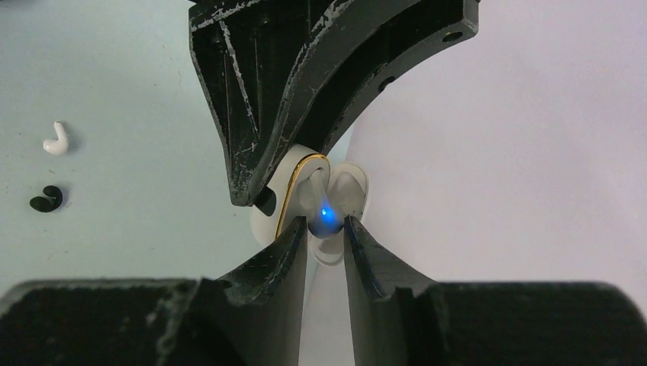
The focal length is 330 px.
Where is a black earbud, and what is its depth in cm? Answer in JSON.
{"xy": [41, 203], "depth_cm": 31.1}
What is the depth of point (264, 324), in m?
0.05
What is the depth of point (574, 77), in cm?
53.2
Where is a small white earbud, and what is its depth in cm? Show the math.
Pixel: (55, 146)
Opposite edges: (51, 153), (64, 130)
Apparent span = sqrt((64 - 51)^2 + (153 - 130)^2) = 26 px
Real span: about 2.6 cm
Distance from the camera = focal length * real span / apparent span = 330 * 2.6 / 26 = 33.0 cm
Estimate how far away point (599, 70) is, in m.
0.51
